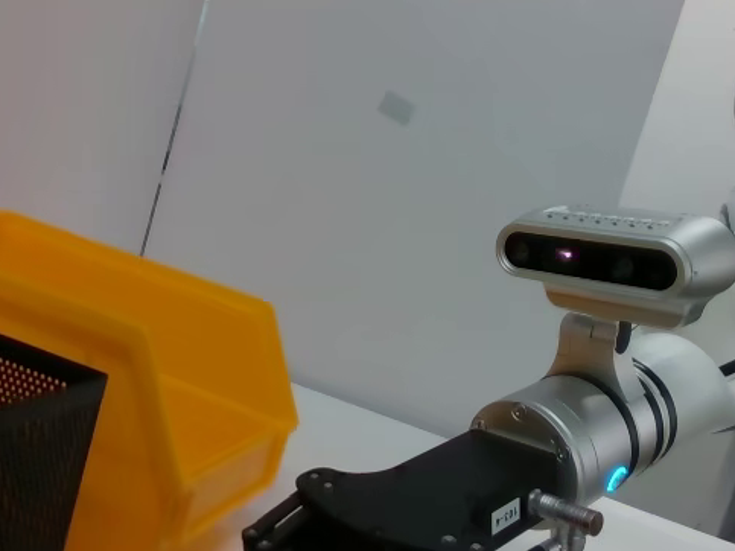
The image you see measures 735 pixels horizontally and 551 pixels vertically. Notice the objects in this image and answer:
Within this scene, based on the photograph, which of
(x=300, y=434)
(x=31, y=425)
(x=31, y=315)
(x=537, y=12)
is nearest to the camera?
(x=31, y=425)

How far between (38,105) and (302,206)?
251 millimetres

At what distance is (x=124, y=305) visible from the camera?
1.740 ft

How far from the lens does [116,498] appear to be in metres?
0.401

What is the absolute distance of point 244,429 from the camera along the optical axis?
1.660 feet

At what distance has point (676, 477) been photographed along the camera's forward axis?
234.9 cm

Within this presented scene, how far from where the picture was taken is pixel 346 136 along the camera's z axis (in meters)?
0.820

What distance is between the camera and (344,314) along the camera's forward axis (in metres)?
0.835

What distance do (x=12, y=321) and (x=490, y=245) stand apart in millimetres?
479

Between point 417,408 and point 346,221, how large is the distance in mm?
180

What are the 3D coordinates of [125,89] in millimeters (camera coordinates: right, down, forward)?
(-198, -153, 760)

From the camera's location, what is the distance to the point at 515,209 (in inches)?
31.49

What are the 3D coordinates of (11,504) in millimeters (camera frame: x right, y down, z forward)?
(-118, 76, 307)

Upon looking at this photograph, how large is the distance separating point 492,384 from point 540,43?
0.965ft

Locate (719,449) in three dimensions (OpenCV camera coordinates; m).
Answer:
(0.861, 0.428, 2.306)

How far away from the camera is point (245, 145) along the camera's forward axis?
0.837 m

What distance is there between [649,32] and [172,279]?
0.465 m

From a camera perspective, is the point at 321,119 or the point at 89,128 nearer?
the point at 89,128

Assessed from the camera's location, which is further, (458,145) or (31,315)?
(458,145)

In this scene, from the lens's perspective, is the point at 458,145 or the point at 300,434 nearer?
the point at 300,434

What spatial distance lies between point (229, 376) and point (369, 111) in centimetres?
36.7

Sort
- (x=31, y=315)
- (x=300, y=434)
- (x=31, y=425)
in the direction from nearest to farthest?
(x=31, y=425) → (x=31, y=315) → (x=300, y=434)

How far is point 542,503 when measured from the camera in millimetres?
349
